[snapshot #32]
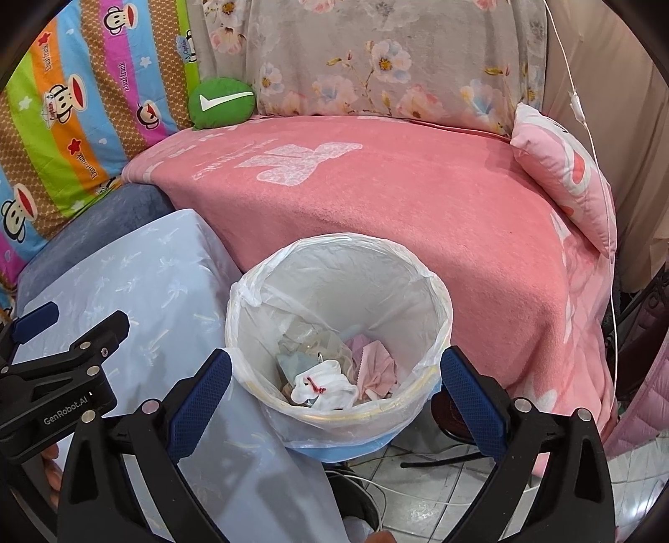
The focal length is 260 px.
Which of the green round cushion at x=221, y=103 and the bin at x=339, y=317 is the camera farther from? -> The green round cushion
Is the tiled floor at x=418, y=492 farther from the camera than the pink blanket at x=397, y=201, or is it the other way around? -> The tiled floor
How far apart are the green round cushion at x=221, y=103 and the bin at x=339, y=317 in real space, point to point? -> 117.7 cm
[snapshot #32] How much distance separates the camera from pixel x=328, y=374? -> 36.1 cm
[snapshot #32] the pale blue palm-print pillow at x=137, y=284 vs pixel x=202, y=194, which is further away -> Pixel x=202, y=194
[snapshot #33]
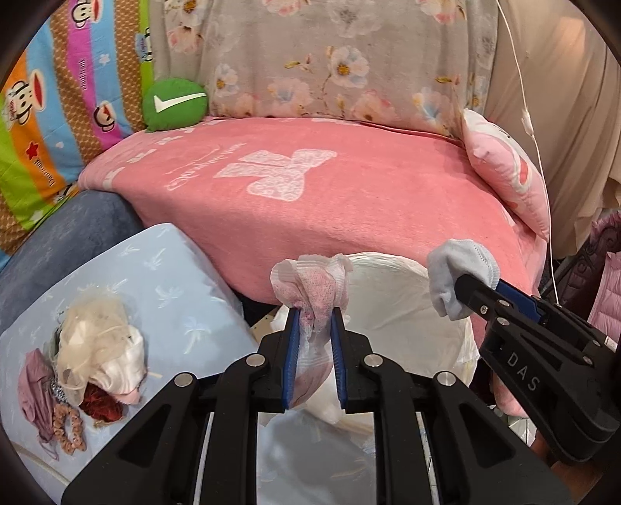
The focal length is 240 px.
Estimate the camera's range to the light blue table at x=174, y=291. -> 29.9 cm
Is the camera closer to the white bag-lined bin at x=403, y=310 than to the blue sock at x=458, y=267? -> No
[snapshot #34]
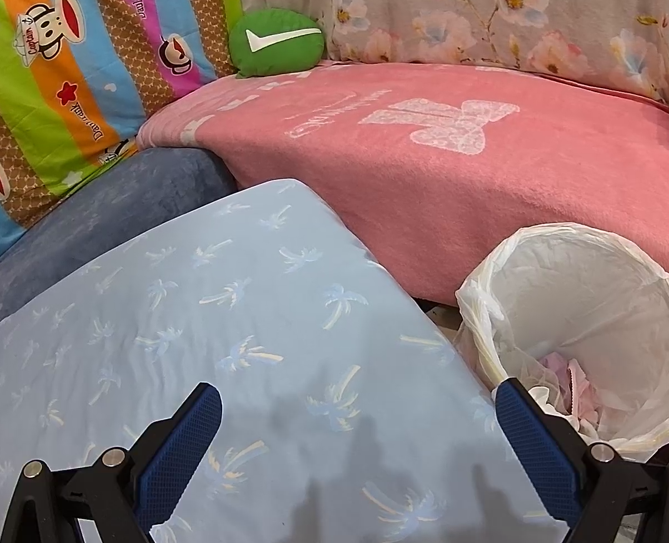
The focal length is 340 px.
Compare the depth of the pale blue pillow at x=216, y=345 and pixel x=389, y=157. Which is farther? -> Pixel x=389, y=157
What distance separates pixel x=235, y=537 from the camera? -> 16.3 cm
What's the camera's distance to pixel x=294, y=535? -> 16.2 cm
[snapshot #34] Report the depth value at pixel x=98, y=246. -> 57.2 cm
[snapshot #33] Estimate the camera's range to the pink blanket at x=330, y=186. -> 44.4 cm
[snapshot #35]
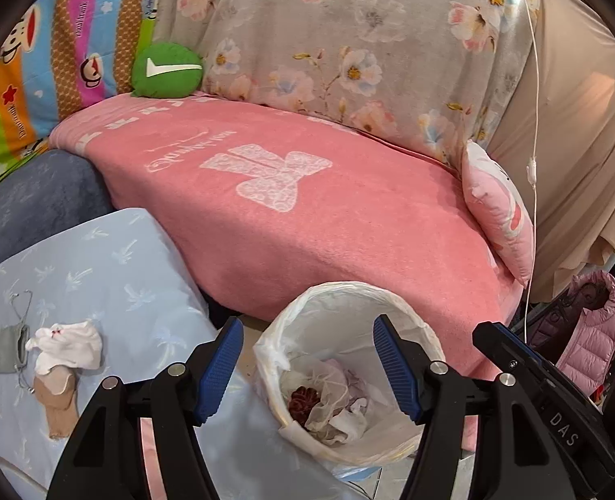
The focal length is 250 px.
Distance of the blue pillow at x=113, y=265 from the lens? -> 28.2 cm
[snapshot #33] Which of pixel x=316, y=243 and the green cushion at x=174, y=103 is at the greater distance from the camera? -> The green cushion at x=174, y=103
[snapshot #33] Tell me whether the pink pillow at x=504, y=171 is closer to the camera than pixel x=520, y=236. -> Yes
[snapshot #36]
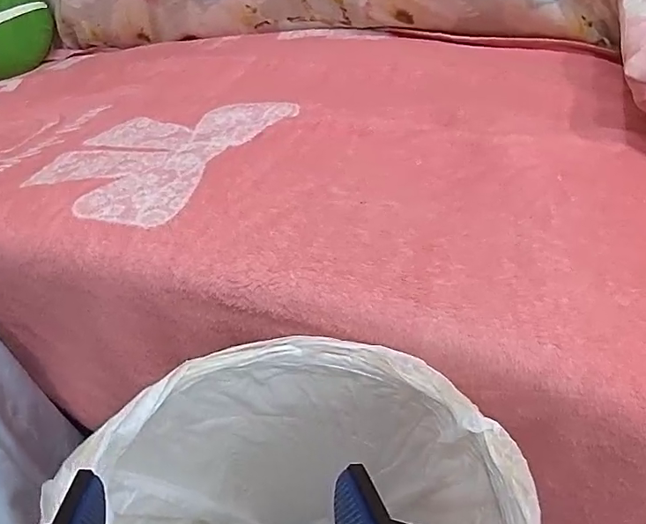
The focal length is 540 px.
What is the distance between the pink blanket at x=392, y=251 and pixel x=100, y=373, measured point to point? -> 27.7 cm
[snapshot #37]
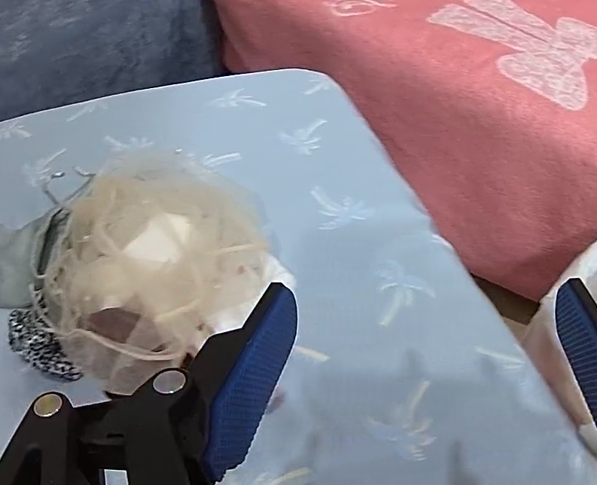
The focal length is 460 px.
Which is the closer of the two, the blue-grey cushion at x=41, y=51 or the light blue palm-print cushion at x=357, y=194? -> The light blue palm-print cushion
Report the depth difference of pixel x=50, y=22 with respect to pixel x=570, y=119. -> 22.7 cm
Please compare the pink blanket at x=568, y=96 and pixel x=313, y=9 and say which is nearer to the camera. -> The pink blanket at x=568, y=96
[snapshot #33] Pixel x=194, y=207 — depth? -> 42.4 cm
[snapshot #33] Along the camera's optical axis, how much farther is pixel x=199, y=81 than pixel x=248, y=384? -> 80.8 cm
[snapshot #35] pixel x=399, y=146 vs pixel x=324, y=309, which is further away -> Pixel x=399, y=146
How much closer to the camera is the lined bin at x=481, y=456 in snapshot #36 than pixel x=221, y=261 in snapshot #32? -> 22.5 cm
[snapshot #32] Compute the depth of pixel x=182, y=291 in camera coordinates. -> 31.6 cm
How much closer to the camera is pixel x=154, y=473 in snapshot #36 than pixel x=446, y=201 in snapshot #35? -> 30.2 cm
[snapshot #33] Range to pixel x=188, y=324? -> 26.4 cm
